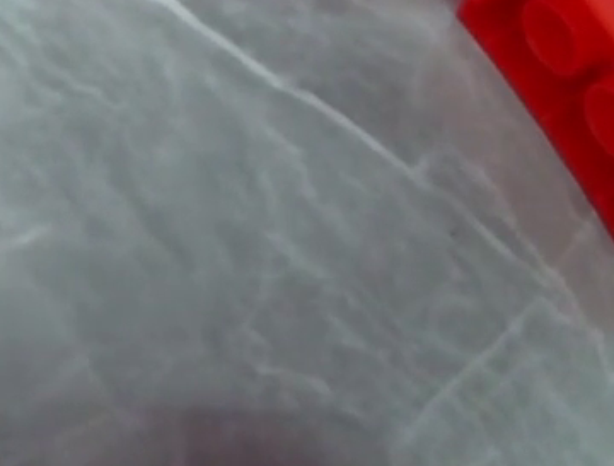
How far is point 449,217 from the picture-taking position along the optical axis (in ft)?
0.36

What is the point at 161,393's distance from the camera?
0.10 meters

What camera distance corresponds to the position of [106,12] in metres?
0.12

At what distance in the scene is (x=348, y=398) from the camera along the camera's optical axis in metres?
0.10

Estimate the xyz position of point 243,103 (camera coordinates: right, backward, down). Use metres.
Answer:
(-0.010, -0.113, -0.021)

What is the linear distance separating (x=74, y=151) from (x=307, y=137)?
37 millimetres

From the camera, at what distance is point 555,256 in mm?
111

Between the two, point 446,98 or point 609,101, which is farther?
point 446,98

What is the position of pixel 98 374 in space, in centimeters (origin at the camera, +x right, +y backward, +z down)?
(-3.1, -10.2, 2.1)

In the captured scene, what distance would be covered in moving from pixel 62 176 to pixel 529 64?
3.03 inches

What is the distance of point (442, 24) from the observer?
120 mm

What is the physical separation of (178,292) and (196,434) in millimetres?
21

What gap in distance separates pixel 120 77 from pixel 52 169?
0.02 meters

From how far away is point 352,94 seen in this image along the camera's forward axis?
115mm

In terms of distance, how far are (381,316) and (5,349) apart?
57 millimetres

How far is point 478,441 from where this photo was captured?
0.10 m

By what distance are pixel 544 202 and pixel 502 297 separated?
0.02m

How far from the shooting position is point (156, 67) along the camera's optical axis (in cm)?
11.4

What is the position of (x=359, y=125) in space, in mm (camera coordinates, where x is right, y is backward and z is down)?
(8, -114, -17)
